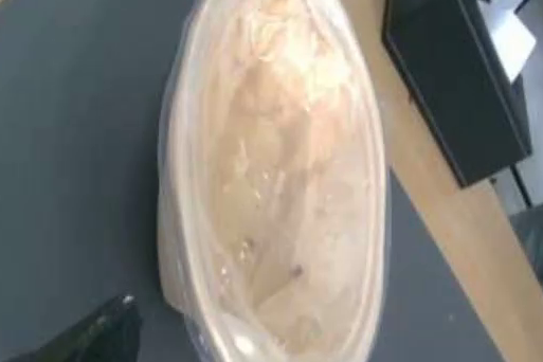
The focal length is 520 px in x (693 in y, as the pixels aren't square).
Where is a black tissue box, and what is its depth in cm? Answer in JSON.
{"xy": [439, 44], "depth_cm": 56.0}
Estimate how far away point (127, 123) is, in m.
0.271
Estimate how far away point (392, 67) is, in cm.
58.9
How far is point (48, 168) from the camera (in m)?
0.229
